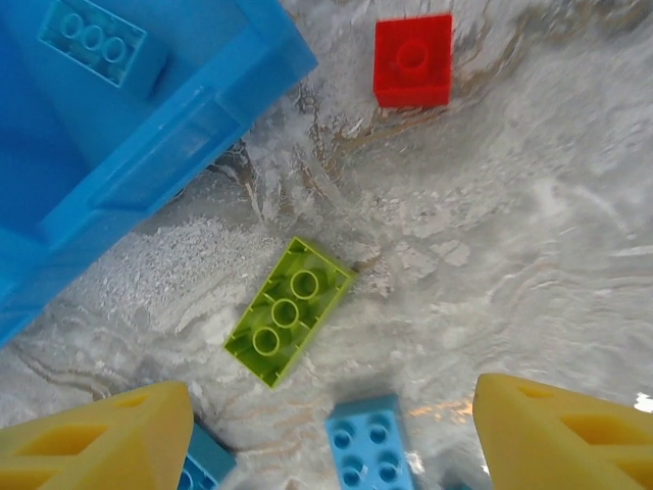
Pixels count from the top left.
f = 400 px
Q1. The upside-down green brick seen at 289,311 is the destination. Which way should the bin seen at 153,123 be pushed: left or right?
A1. right

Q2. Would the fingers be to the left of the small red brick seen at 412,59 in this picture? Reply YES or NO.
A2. YES

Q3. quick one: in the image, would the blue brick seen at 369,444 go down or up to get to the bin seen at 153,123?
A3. up

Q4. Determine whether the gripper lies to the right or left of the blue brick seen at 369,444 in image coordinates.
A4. left

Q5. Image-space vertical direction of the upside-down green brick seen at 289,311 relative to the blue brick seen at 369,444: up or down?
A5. up

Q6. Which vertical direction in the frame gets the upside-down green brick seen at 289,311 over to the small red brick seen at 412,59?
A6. up

